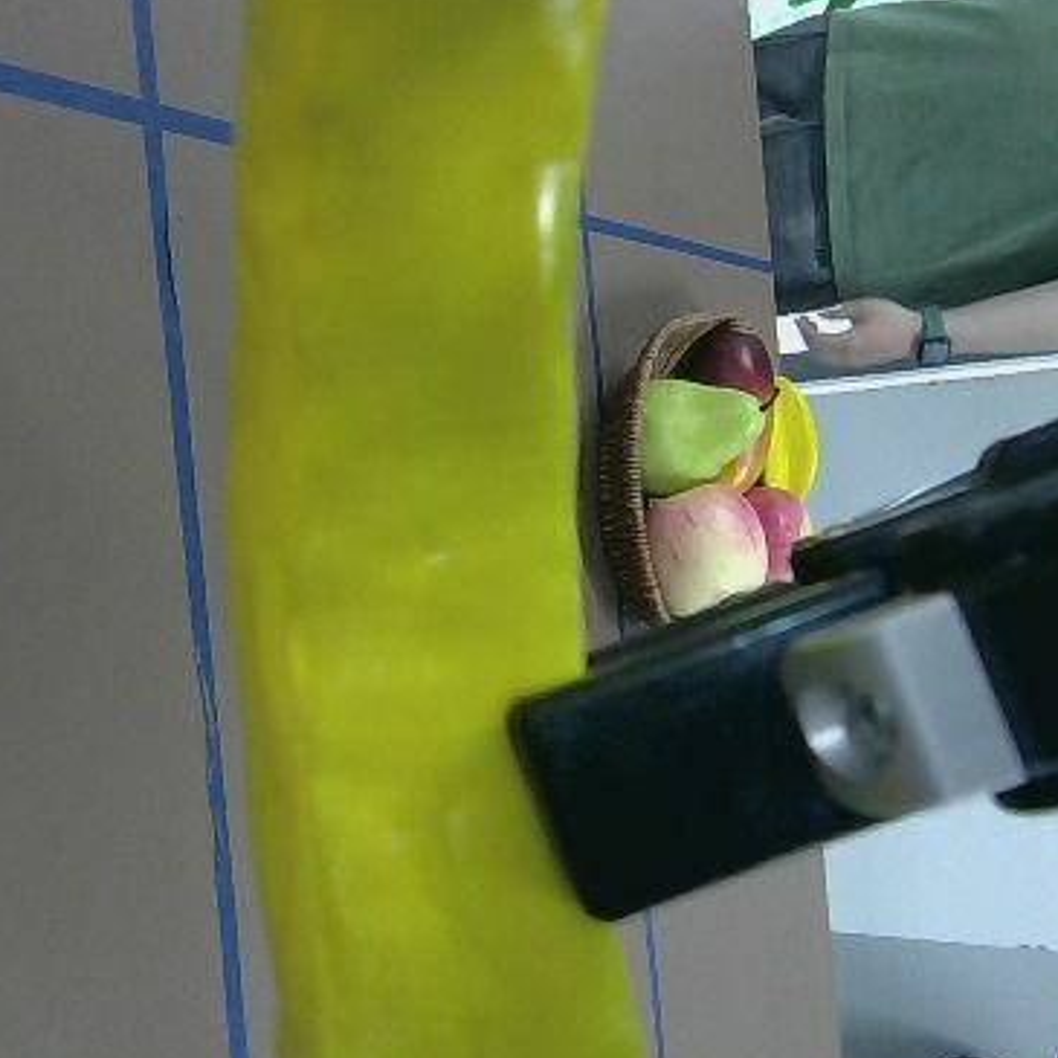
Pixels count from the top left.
For the shortest reach from an image edge to the red apple at column 702, row 531, should the arm enter from the right or left edge?
Answer:
Right.
If the photo were mistakenly rotated 180 degrees and then flipped top-to-bottom, which side of centre would the red apple at column 702, row 531 be on, left or right?
Answer:
Left.
Suppose the green fruit at column 697, row 424 gets flicked horizontally so it leaves the picture as soon as possible. Does it go left or right?
Answer:
Right.
